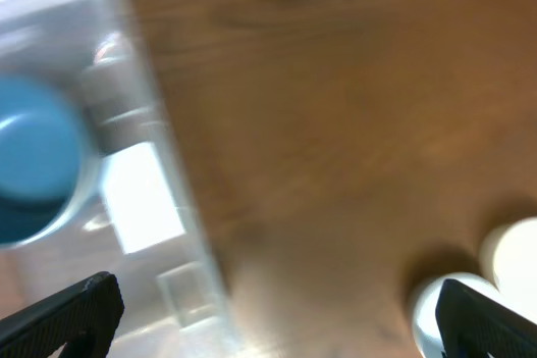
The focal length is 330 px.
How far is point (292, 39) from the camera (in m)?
0.446
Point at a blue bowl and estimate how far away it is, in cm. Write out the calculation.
Location: (17, 126)
Edge pixels: (19, 77), (19, 240)
Apparent size = 240 − 77 = 163 px
True size ≈ 17.3 cm
Distance = focal length × true size / apparent size = 330 × 17.3 / 163 = 35.0 cm
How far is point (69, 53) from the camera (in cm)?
43.0
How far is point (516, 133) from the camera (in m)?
0.451
